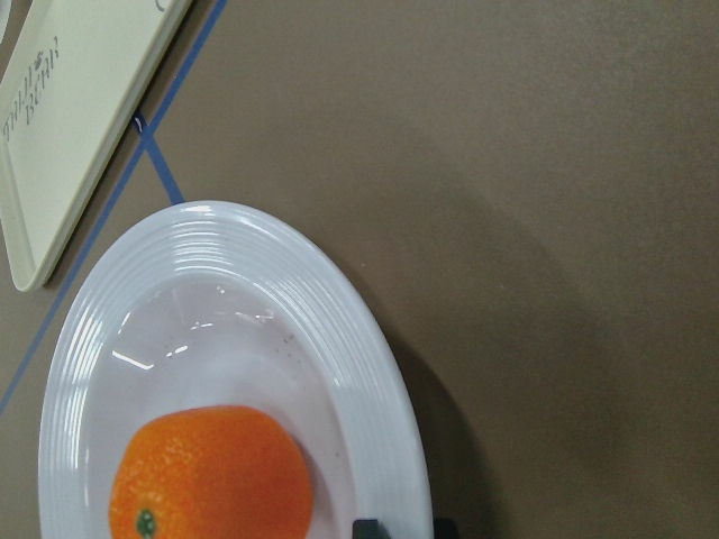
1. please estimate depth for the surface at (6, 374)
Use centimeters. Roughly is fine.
45 centimeters
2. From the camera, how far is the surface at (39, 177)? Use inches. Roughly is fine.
18 inches
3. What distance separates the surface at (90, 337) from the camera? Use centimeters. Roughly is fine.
25 centimeters
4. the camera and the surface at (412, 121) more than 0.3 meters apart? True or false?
false
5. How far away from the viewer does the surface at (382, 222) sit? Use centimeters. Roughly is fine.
20 centimeters
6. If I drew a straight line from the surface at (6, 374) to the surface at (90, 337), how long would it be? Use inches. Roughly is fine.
11 inches
